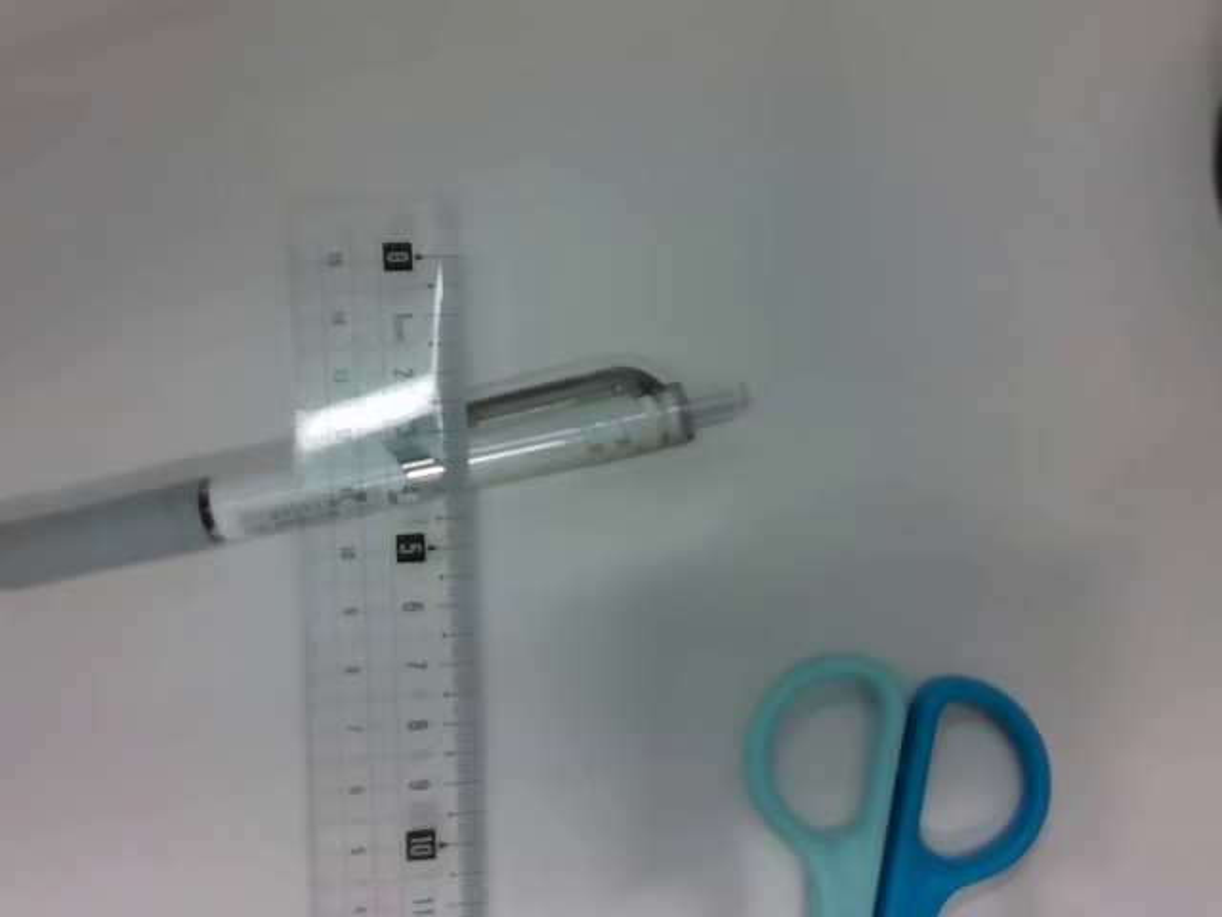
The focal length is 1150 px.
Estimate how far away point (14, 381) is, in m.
0.208
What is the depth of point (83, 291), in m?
0.211
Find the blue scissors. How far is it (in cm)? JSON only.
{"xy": [900, 767], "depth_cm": 20.2}
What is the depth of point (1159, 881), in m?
0.203
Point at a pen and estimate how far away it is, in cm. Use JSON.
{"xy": [382, 469], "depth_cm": 20.4}
